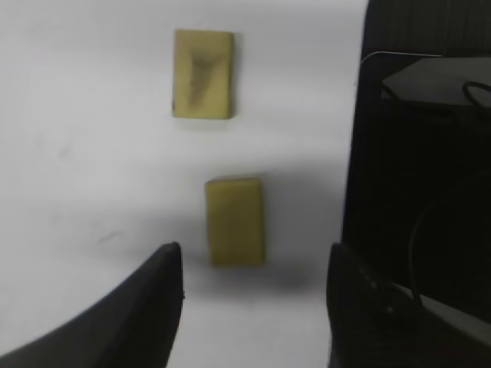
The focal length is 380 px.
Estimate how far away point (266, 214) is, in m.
0.16
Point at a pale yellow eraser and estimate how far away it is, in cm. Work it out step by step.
Pixel: (203, 53)
Edges: (202, 118), (204, 31)
Size in pixels = sqrt((204 - 202)^2 + (118 - 31)^2) = 87 px
Actual size ≈ 3.2 cm
Distance = focal length * actual size / size in pixels = 380 * 3.2 / 87 = 14.0 cm
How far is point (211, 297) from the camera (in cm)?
16.3
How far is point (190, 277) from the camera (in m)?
0.16
